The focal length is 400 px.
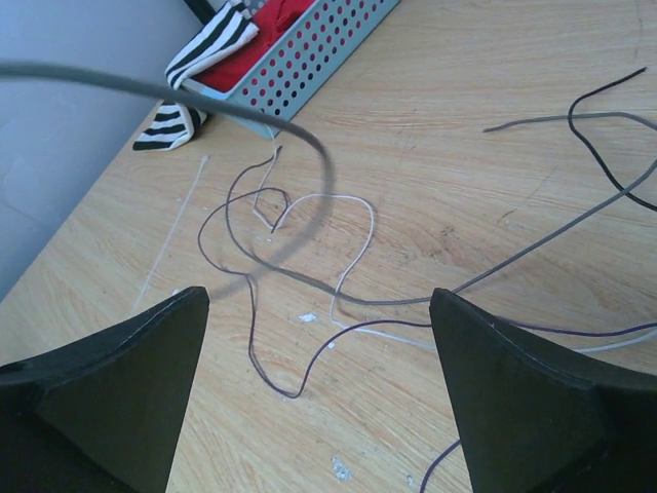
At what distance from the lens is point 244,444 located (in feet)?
0.989

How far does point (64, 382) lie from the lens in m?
0.068

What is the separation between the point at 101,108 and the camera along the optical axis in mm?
759

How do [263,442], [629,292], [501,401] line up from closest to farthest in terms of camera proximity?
[501,401]
[629,292]
[263,442]

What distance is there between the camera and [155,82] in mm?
818

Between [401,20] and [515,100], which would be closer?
[515,100]

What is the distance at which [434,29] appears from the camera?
444 mm

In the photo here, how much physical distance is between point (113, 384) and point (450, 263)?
250mm

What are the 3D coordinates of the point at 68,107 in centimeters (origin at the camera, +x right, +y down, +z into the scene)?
(-44.3, -24.7, 72.4)

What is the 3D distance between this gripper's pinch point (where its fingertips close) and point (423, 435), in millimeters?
152

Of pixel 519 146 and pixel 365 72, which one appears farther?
pixel 365 72

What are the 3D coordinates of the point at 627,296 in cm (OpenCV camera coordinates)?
(17.8, 2.9, 22.1)

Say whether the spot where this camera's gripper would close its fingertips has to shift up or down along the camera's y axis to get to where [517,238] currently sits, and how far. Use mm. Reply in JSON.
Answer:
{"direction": "up", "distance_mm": 22}

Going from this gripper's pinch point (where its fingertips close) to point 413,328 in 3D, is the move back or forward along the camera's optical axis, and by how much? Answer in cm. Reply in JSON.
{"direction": "forward", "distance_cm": 13.2}

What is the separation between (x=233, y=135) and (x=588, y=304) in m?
0.463

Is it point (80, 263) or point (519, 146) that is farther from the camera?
point (80, 263)

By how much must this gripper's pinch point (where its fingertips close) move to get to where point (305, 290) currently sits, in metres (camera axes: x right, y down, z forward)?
(-0.005, 0.021, 0.201)

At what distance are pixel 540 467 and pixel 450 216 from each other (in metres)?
0.253

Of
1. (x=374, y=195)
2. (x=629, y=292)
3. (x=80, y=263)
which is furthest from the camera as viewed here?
(x=80, y=263)

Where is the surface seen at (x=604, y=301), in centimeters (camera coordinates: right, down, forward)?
(16.8, 3.3, 22.6)

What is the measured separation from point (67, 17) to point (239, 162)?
47.6 cm

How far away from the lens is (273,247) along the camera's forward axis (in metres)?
0.399

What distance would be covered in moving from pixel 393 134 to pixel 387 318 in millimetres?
192

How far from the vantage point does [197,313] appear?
137 millimetres

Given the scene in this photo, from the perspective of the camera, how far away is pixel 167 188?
1.882 feet

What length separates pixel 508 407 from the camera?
8.7 centimetres

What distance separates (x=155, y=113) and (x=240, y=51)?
28.9 centimetres
